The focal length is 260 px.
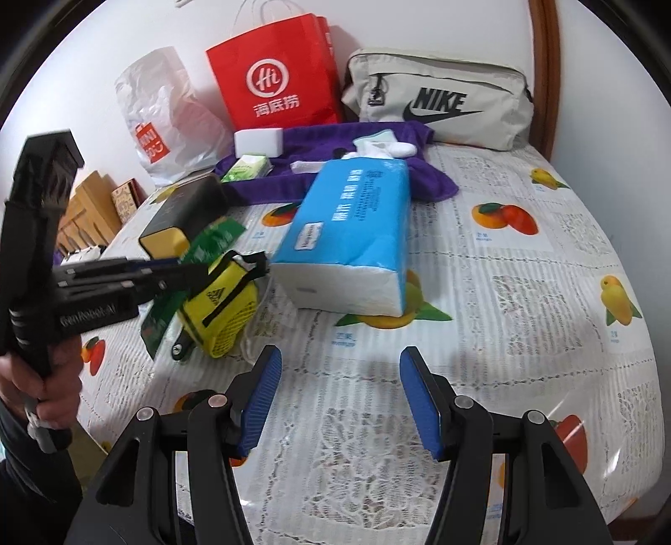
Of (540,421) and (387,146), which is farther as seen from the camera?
(387,146)

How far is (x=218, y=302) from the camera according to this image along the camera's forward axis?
0.586 feet

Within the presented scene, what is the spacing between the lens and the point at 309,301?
0.657 feet

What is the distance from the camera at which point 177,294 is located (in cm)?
15.7

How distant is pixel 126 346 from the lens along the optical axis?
0.217 metres

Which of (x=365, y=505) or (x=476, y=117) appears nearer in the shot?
(x=365, y=505)

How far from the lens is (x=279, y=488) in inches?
4.89

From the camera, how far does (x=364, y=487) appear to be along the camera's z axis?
120 millimetres

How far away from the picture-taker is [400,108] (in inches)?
14.27

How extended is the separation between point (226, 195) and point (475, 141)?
422 millimetres

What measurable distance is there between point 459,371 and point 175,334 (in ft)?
0.834

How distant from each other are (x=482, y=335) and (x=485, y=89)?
1.374 feet

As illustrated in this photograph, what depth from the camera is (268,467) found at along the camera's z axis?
0.442ft

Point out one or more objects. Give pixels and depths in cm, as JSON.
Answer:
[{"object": "white plastic bag", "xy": [163, 113], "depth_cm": 33.8}, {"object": "grey Nike bag", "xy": [440, 101], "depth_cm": 32.9}, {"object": "red paper bag", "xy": [276, 76], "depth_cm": 36.1}, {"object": "table", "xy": [524, 294], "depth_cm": 18.2}, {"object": "yellow pouch", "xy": [224, 306], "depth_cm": 18.3}]

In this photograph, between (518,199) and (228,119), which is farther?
(228,119)

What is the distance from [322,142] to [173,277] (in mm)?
395

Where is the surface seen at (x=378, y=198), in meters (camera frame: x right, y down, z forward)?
(0.029, -0.067, 0.193)

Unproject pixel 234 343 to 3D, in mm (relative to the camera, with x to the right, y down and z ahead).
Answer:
(-89, 49, 200)
